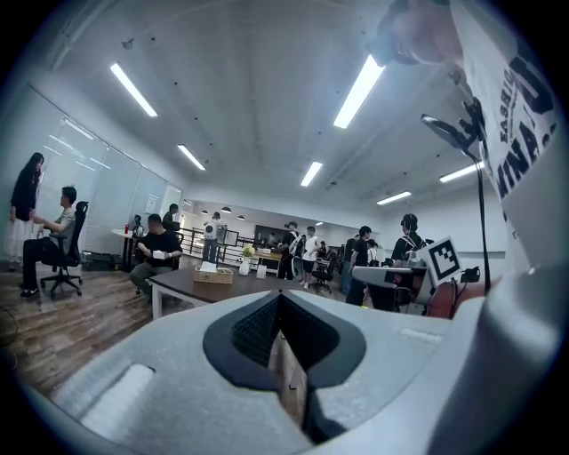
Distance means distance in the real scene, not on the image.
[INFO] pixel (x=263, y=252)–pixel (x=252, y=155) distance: 3.04m
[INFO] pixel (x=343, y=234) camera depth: 5.96m
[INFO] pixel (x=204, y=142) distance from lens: 3.30m
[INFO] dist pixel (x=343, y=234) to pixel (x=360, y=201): 1.74m
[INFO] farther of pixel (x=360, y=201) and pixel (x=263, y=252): pixel (x=360, y=201)
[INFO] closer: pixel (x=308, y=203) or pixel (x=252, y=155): pixel (x=252, y=155)
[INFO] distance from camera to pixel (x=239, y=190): 4.65m
